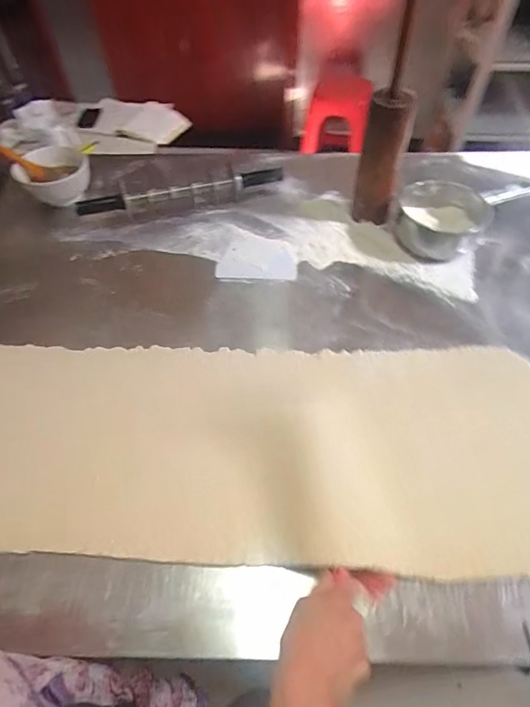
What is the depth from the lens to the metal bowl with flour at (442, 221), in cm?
84.9
